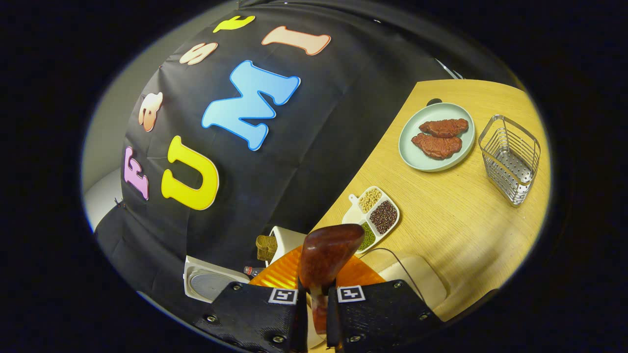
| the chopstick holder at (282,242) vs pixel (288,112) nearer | the chopstick holder at (282,242) |
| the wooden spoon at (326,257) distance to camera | 0.07 m |
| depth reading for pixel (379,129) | 0.55 m |
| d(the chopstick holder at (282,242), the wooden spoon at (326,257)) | 0.32 m |
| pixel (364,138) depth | 0.57 m |
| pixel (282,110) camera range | 0.52 m |
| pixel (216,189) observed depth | 0.58 m |
